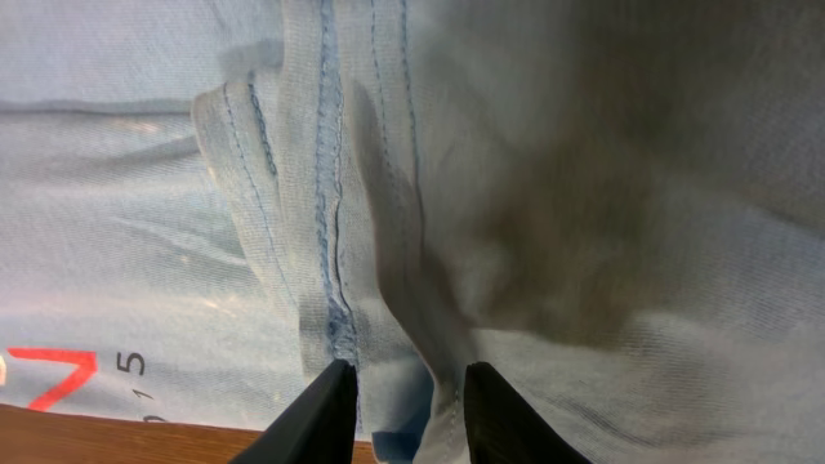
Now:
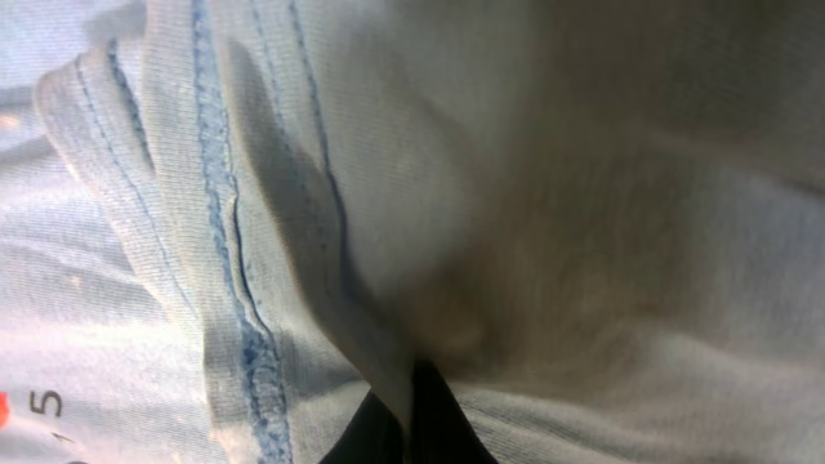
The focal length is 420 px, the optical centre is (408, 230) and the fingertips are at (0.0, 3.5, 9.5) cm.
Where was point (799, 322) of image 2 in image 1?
[777, 317]
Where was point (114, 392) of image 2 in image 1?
[191, 356]
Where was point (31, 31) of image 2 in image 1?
[175, 58]
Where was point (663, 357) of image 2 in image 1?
[668, 342]
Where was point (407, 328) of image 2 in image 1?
[460, 309]
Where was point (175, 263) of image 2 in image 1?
[280, 249]
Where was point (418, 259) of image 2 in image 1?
[475, 254]
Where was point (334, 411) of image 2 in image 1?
[395, 375]
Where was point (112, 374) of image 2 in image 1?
[193, 340]
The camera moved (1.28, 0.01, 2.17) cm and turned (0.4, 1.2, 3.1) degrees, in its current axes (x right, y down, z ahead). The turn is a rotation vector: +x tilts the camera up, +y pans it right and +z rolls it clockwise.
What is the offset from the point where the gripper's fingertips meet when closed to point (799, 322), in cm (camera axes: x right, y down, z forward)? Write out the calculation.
Match in image 1: (777, 317)
Lens distortion: small
With the camera's turn undone = (777, 317) rotated by (-0.4, -1.2, -3.1) degrees = (766, 299)
Shift in x = 766 - 799 = -33 px
Pixels from centre = 766 - 408 = 358 px
Depth = (focal length * move right - pixels from centre * move ahead) / shift = (420 * 1.28 - 358 * 2.17) / (-33) = (537.6 - 776.86) / (-33) = -239.26 / (-33) = 7.3 cm
Right of the camera = (x - centre x) * depth / focal length = (799 - 408) * 7.3 / 420 = 6.8 cm
Down from the camera = (y - centre y) * depth / focal length = (322 - 230) * 7.3 / 420 = 1.6 cm
From the fingertips = (right, down, depth) - fingertips = (6.8, 1.6, 7.3) - (0.0, 3.5, 9.5) = (6.8, -1.9, -2.2) cm
Between the fingers? no
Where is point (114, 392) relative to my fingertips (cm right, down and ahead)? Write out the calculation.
Match in image 1: (191, 356)
Lens distortion: small
With the camera's turn undone = (191, 356) rotated by (-0.4, -1.2, -3.1) degrees = (187, 373)
Shift in x = 187 - 114 = 73 px
Pixels from centre = 187 - 408 = -221 px
Depth = (focal length * move right - pixels from centre * move ahead) / shift = (420 * 1.28 - (-221) * 2.17) / 73 = (537.6 - (-479.57)) / 73 = 1017.17 / 73 = 13.9 cm
Right of the camera ≈ -9.9 cm
Down from the camera ≈ 5.5 cm
From the fingertips = (right, down, depth) - fingertips = (-9.9, 5.5, 13.9) - (0.0, 3.5, 9.5) = (-9.9, 2.0, 4.4) cm
Between the fingers? no
